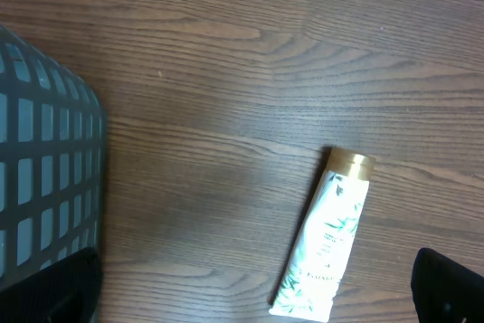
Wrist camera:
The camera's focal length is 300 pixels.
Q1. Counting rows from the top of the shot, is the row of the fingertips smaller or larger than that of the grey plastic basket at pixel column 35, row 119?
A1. Larger.

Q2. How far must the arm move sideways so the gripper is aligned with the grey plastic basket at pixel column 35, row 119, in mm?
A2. Left 133 mm.

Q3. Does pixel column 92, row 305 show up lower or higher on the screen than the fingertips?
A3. Lower.

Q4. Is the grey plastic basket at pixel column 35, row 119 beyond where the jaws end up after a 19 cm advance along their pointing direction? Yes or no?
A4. No.

